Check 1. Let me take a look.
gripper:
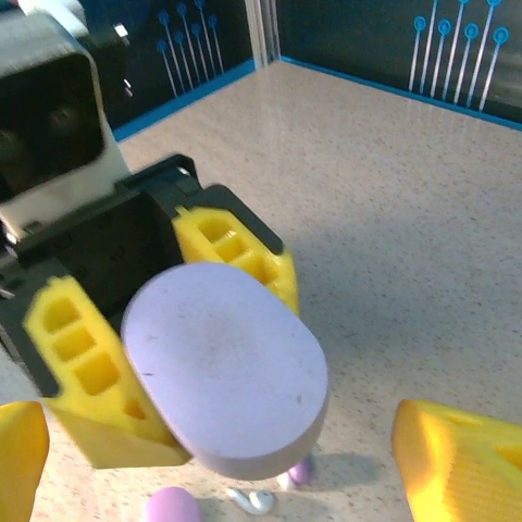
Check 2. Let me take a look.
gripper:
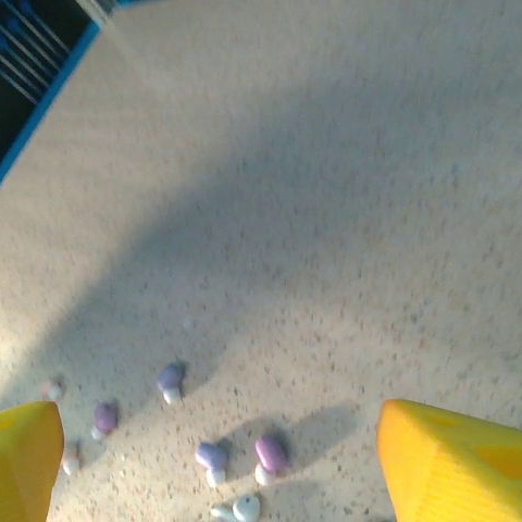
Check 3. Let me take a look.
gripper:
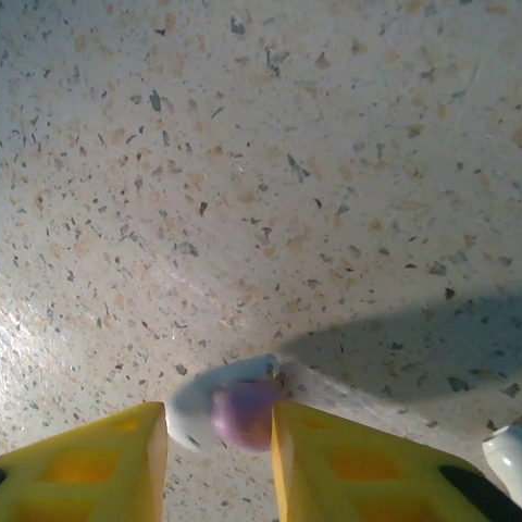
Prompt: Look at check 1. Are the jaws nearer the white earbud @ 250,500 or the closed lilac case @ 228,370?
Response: closed lilac case

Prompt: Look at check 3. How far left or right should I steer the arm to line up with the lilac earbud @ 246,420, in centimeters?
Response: right by 0.6

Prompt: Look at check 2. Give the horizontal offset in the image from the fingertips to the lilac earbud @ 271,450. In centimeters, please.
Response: right by 3.3

